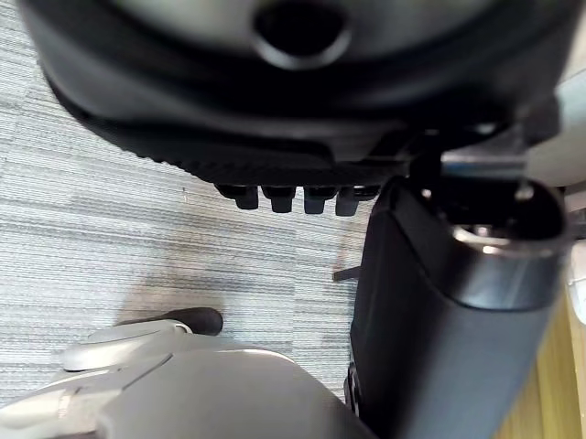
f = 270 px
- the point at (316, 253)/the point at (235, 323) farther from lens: point at (316, 253)
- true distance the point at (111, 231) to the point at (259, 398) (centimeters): 53
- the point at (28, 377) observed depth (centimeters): 42
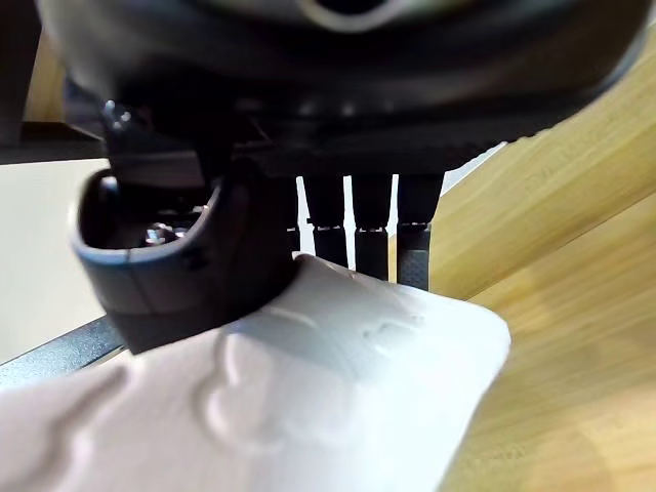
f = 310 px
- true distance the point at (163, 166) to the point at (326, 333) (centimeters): 4
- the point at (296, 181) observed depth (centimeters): 10
